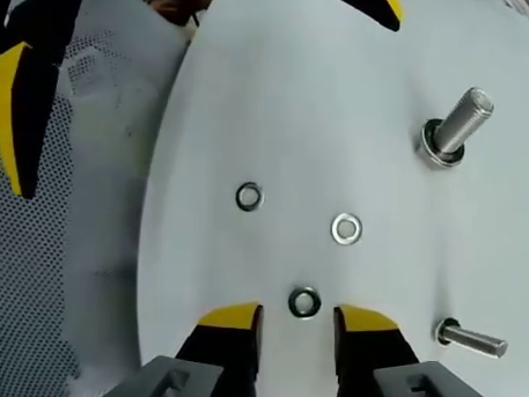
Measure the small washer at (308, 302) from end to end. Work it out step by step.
Real size ≈ 1.9 cm
Endpoints: (288, 302), (321, 302)
Size in the image = 321 - 288 = 33 px
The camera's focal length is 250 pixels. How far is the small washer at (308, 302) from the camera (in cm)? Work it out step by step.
Distance = focal length * real size / size in the image = 250 * 1.9 / 33 = 14.4 cm
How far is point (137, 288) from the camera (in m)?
0.145
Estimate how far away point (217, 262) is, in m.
0.146
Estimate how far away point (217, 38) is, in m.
0.210
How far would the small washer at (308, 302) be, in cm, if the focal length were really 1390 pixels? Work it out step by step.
Distance = focal length * real size / size in the image = 1390 * 1.9 / 33 = 80.0 cm
